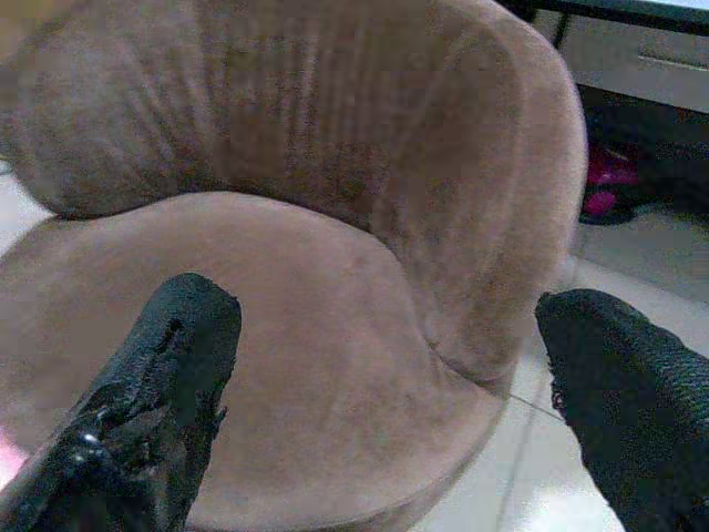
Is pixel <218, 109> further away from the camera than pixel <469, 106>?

Yes

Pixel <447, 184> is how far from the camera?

Approx. 54.0 cm

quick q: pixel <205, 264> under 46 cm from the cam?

No

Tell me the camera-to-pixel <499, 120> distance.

Approx. 50.3 cm

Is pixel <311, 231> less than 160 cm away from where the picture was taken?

Yes

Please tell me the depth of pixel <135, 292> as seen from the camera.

Approx. 58.4 cm

